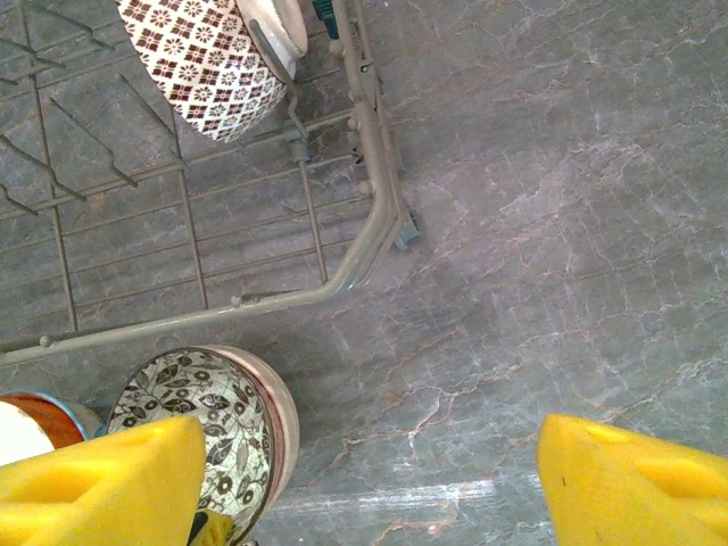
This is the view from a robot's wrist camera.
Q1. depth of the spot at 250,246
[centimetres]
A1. About 33.6 cm.

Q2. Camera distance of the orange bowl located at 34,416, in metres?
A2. About 0.283 m.

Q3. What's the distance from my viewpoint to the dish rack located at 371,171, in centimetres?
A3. About 16.0 cm.

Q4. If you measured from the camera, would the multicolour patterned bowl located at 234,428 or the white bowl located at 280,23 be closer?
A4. The white bowl.

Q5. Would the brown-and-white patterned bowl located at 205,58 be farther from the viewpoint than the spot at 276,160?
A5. No.

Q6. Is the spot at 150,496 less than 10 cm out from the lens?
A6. Yes.

